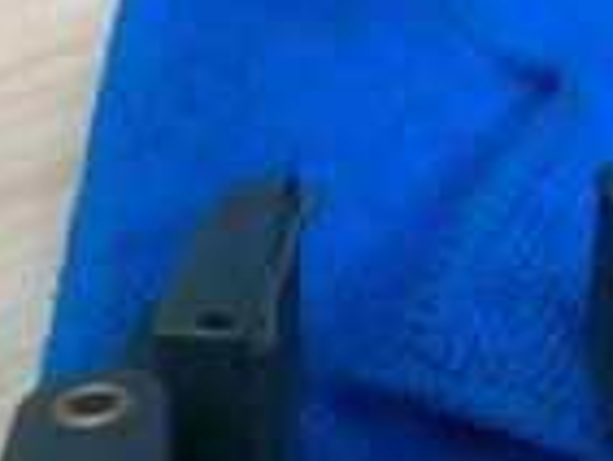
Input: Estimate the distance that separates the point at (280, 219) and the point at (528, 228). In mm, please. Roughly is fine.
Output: 42 mm.
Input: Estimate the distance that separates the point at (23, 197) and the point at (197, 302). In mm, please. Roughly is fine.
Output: 69 mm.
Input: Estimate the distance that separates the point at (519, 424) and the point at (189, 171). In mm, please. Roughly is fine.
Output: 52 mm.
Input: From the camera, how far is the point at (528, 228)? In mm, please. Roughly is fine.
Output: 119 mm.
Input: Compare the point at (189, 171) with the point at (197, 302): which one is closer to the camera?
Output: The point at (197, 302).
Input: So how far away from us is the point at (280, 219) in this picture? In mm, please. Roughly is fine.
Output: 90 mm.
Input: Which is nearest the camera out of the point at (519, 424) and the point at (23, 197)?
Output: The point at (519, 424).
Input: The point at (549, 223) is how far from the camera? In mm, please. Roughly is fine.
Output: 120 mm.
